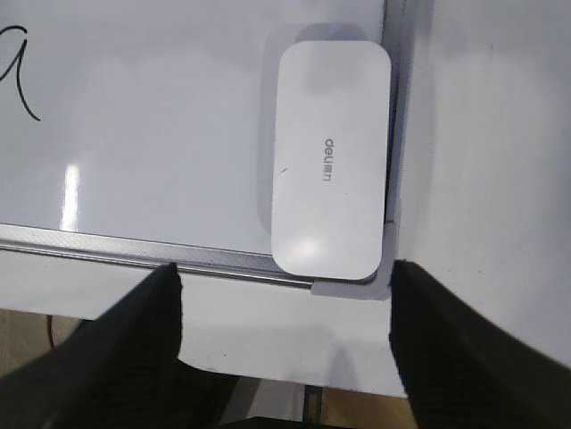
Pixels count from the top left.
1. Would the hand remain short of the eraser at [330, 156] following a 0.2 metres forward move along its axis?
no
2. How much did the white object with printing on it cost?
I can't tell its price from the photo.
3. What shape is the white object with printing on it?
Rectangle with rounded corners
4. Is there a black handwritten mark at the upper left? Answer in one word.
Yes
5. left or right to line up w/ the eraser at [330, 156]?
right
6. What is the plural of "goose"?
Geese
